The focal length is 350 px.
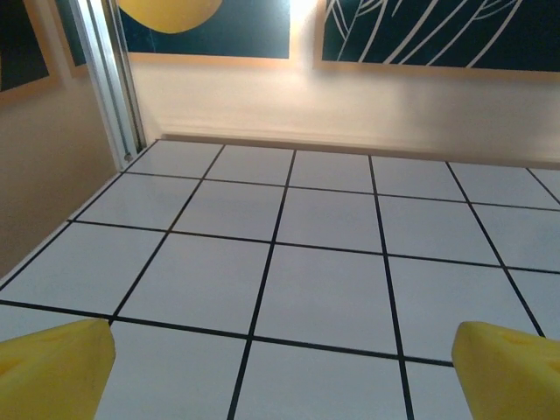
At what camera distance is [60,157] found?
0.40 meters

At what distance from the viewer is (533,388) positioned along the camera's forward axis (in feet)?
0.22

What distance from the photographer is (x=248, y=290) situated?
0.27m

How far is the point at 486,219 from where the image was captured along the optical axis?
350mm

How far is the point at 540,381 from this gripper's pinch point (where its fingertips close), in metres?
0.06

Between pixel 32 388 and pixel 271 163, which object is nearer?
pixel 32 388

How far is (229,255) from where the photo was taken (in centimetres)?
30.2

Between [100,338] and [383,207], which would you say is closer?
[100,338]

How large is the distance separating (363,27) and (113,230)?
35.8 centimetres

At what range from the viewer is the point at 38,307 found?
252 mm

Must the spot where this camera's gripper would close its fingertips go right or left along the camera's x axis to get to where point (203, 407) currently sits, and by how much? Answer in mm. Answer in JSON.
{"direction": "left", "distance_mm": 44}

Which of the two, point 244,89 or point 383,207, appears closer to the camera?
point 383,207

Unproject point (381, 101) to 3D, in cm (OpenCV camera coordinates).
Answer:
(13.4, -14.4, 44.9)

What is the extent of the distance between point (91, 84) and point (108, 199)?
0.582 feet

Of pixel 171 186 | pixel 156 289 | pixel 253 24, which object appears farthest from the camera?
pixel 253 24

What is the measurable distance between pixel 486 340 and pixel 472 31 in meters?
0.43

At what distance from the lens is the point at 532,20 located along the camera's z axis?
380mm

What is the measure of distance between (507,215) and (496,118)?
0.510ft

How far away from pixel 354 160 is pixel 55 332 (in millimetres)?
413

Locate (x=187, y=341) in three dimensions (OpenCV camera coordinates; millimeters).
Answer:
(-61, 87, 231)

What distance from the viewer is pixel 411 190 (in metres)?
0.40

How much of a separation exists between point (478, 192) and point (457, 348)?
0.35m

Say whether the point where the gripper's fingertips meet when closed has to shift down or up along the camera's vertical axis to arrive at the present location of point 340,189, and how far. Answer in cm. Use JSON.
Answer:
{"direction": "up", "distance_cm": 6.0}

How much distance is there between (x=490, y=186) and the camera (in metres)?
0.40

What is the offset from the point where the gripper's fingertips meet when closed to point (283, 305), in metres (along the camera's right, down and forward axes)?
(0.002, 0.036, 0.164)

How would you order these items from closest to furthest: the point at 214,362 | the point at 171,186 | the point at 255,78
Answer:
the point at 214,362 < the point at 171,186 < the point at 255,78

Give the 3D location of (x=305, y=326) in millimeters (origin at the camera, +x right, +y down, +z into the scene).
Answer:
(19, 80, 242)
